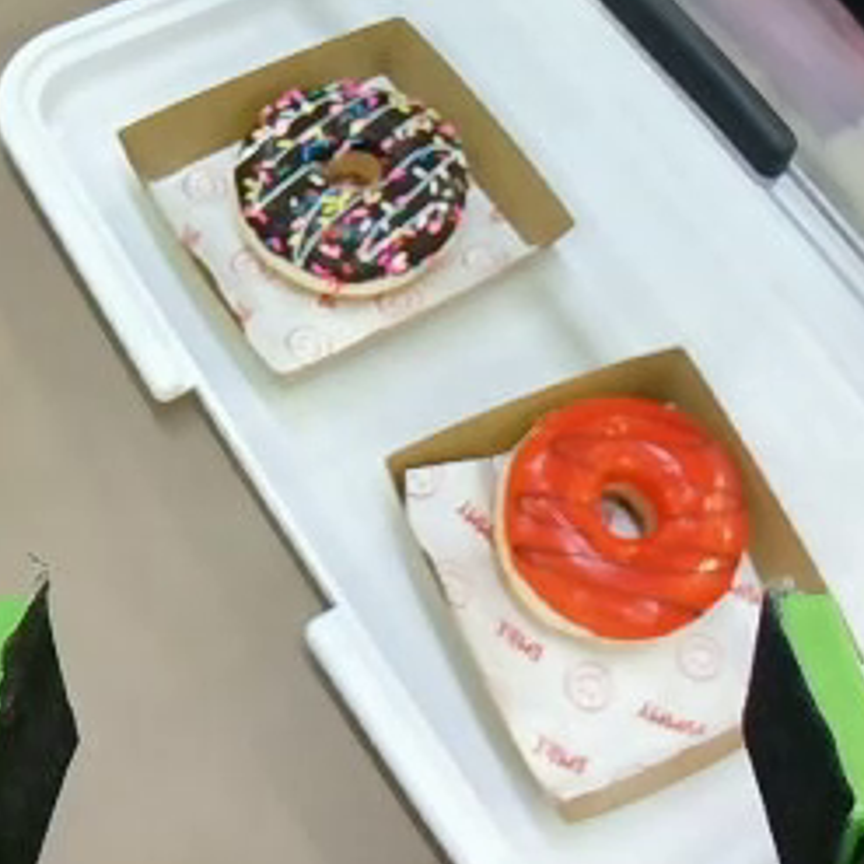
In this photo, the way the sprinkled donut at 351,173 must go, left or right, to reach the red donut at 638,568 is right.
The vertical direction in the picture that takes the cardboard box at 390,50 to the red donut at 638,568 is down.
Carrying the red donut at 638,568 to the cardboard box at 390,50 means a horizontal move to the left in the frame.
